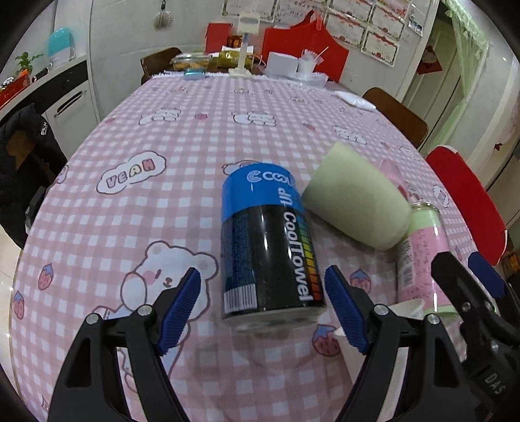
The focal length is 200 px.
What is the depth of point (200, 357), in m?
0.115
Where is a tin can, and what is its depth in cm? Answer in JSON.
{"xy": [271, 283], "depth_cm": 9.6}
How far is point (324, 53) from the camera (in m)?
0.682
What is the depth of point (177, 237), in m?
0.170
